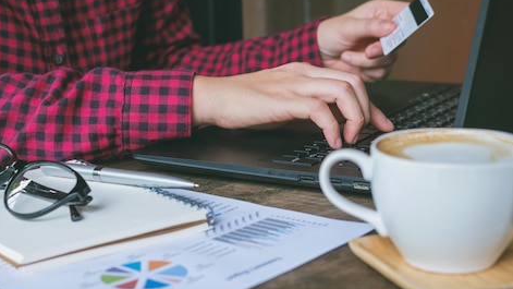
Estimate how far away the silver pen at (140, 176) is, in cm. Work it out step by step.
Opposite edges: (65, 163), (198, 186)
Physical size across the view ≈ 13.5 cm
Size in pixels = √((198 - 65)² + (186 - 163)²) = 135 px
Focal length ≈ 720 px
Distance from the camera = focal length · physical size / size in pixels = 720 · 13.5 / 135 = 72.0 cm
